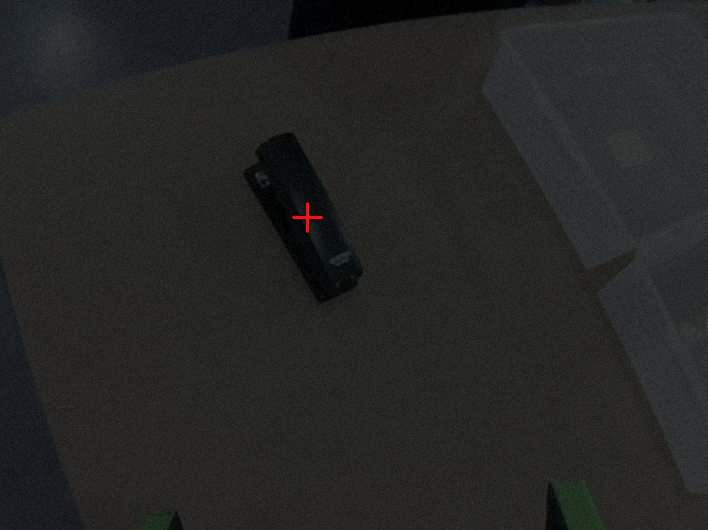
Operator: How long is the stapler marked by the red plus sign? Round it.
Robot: It's 12 centimeters long.
